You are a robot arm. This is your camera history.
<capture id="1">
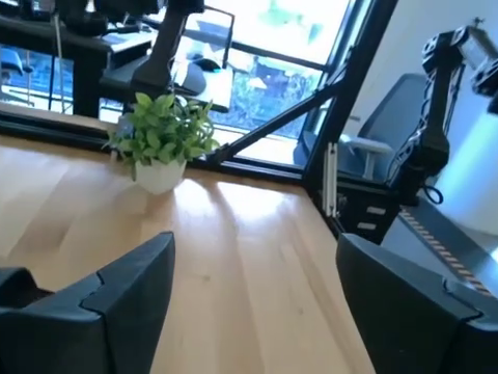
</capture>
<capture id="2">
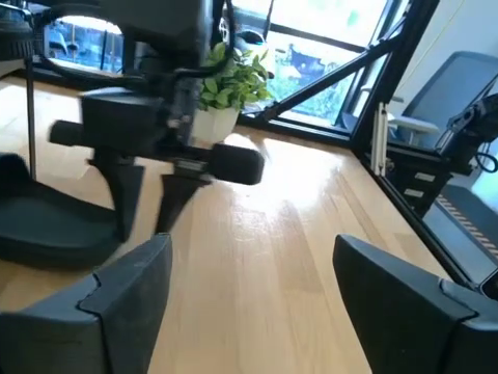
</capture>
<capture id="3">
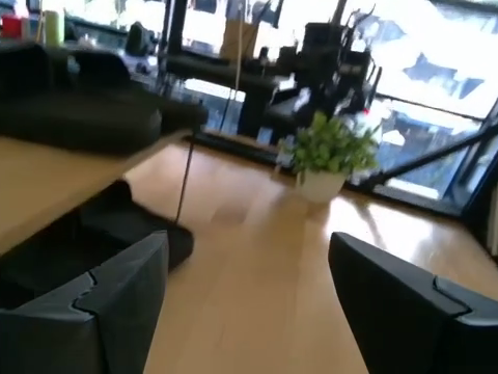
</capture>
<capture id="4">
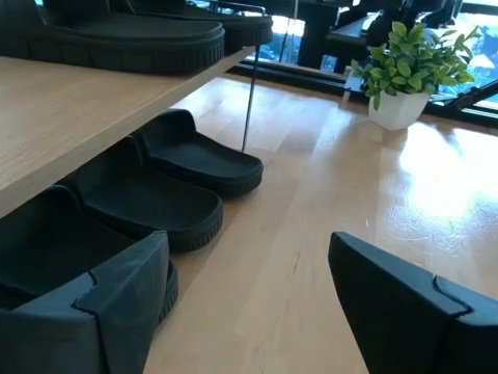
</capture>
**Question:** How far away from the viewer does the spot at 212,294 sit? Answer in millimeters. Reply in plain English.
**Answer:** Around 278 millimeters.

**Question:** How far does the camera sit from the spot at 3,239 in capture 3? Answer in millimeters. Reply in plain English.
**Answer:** 158 millimeters.

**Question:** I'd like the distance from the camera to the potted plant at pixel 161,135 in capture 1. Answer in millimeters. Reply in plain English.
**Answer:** Maybe 496 millimeters.

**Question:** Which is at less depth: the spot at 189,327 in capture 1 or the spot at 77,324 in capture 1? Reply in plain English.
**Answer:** Going with the spot at 77,324 in capture 1.

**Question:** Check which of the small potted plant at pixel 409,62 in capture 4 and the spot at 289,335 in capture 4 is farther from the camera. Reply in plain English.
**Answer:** The small potted plant at pixel 409,62 in capture 4 is deeper.

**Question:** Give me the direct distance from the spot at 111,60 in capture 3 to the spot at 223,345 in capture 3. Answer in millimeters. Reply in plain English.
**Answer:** ~342 millimeters

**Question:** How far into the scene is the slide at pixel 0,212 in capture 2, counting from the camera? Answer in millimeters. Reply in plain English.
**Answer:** Roughly 287 millimeters from the viewpoint.

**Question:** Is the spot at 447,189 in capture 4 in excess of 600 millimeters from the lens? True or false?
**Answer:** false

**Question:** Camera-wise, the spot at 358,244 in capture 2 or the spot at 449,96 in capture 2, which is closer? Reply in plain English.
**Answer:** The spot at 358,244 in capture 2.

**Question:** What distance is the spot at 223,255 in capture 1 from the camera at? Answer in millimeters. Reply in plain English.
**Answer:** Close to 480 millimeters.

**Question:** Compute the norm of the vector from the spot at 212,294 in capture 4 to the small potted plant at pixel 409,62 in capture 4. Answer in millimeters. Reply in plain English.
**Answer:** Looks like 472 millimeters.

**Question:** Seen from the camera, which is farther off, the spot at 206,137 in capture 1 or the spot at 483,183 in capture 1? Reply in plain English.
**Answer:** The spot at 483,183 in capture 1, by depth.

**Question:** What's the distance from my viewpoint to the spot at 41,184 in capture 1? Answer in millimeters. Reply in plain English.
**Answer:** It's roughly 499 millimeters from the lens.

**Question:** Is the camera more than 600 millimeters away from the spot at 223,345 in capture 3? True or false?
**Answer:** false

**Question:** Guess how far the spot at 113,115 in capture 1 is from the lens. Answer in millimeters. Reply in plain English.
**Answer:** Depth: 984 millimeters.

